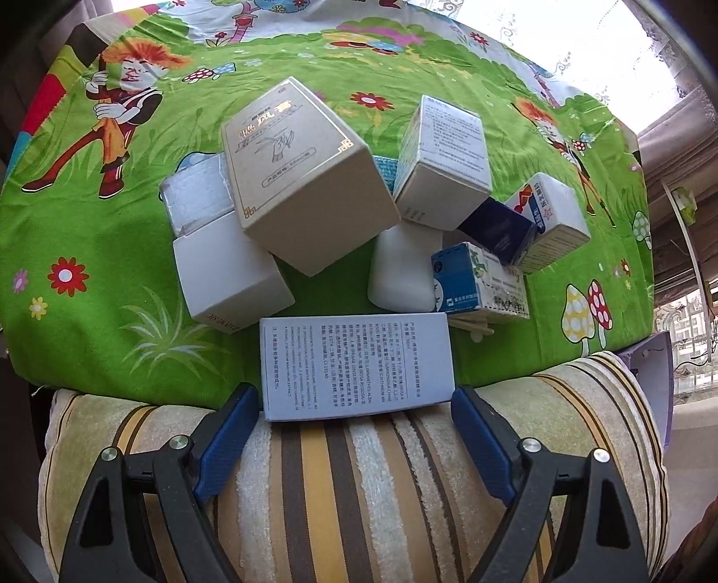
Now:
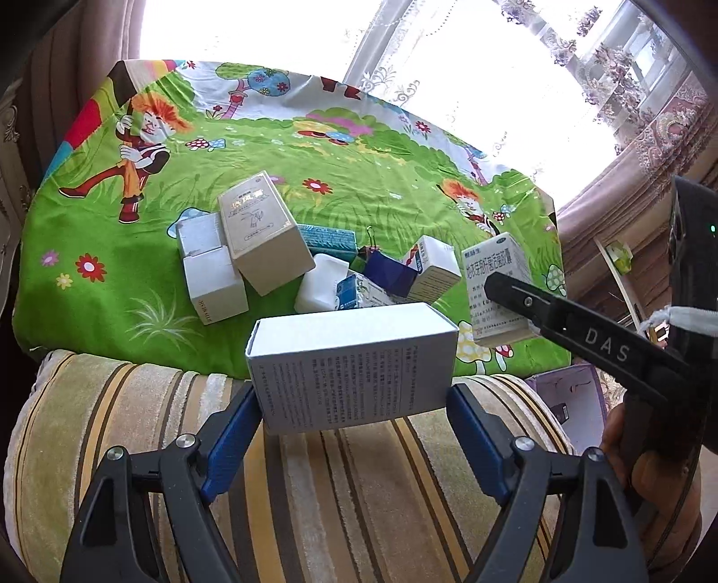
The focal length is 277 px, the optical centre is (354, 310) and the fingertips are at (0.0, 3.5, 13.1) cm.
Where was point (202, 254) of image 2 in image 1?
[200, 229]
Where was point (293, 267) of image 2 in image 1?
[362, 222]
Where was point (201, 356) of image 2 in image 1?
[231, 384]
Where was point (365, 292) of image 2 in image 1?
[483, 275]
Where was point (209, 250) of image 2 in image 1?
[212, 220]
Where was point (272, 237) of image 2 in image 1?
[319, 174]
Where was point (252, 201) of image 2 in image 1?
[273, 120]
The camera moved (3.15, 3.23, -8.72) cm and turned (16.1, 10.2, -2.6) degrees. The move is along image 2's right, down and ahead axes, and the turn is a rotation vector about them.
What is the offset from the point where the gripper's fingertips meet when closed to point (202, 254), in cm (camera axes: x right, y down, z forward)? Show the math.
Same point in image 1: (200, 229)
Lens distortion: too large to triangulate
Estimated depth ≈ 18.4 cm
Right of the camera ≈ -11.5 cm
Down from the camera ≈ -4.2 cm
Offset = (right, down, depth) - fingertips = (-11.5, -4.2, 18.4) - (0.0, 3.5, 13.1) = (-11.5, -7.7, 5.3) cm
Would the fingertips close on that exact spot? no
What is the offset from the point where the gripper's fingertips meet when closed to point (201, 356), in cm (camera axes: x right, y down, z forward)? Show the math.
Same point in image 1: (231, 384)
Lens distortion: large, but it mostly cancels out here
With the camera's turn undone = (231, 384) rotated by (-16.1, -10.2, 2.6) degrees = (137, 483)
Parallax in y = 483 - 356 = 127 px
Pixels from centre = 483 - 310 = 173 px
Depth = (focal length × move down - pixels from centre × move ahead) / parallax = (277 × 3.23 - 173 × (-8.72)) / 127 = (894.71 - (-1508.56)) / 127 = 2403.27 / 127 = 18.9 cm
Right of the camera ≈ -11.8 cm
Down from the camera ≈ 3.6 cm
Offset = (right, down, depth) - fingertips = (-11.8, 3.6, 18.9) - (0.0, 3.5, 13.1) = (-11.8, 0.1, 5.8) cm
Would the fingertips close on that exact spot? no
